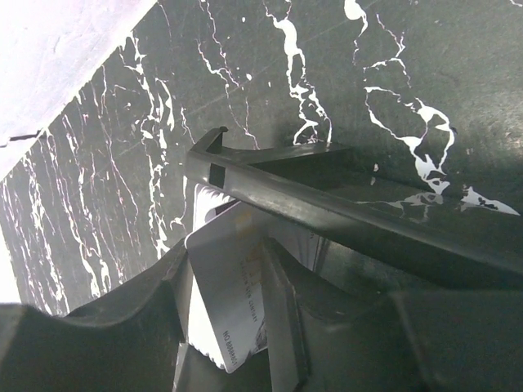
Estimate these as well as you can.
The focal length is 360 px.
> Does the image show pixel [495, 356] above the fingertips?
no
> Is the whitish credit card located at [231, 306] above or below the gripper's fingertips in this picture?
below
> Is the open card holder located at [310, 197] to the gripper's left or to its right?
right
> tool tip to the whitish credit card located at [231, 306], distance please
~25 mm
